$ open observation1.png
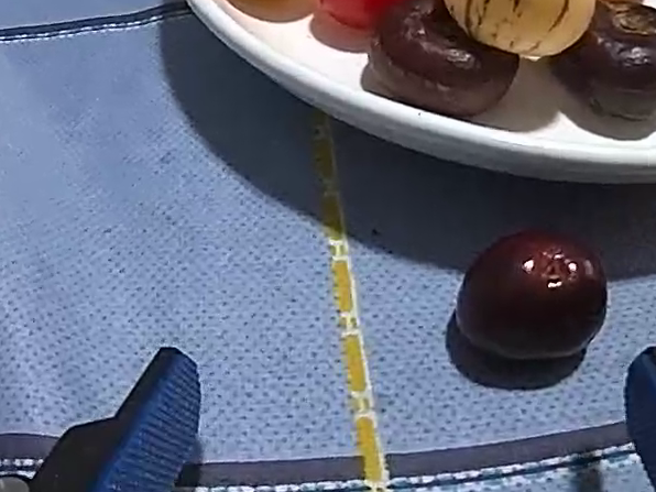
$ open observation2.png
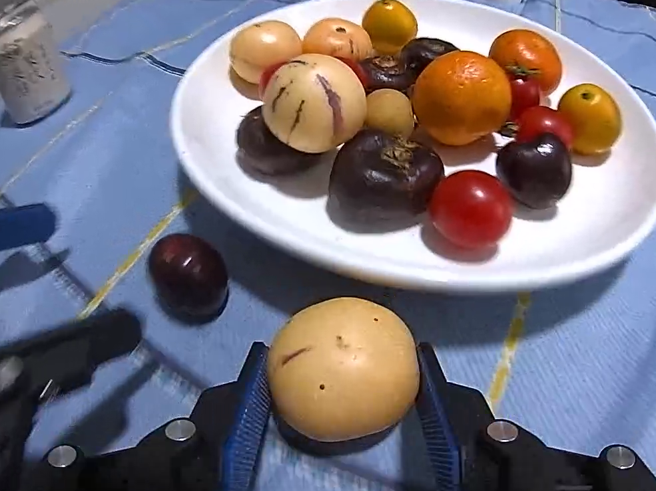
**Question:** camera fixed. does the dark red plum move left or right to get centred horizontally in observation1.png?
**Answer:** Left

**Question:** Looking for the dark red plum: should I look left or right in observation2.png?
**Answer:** Left

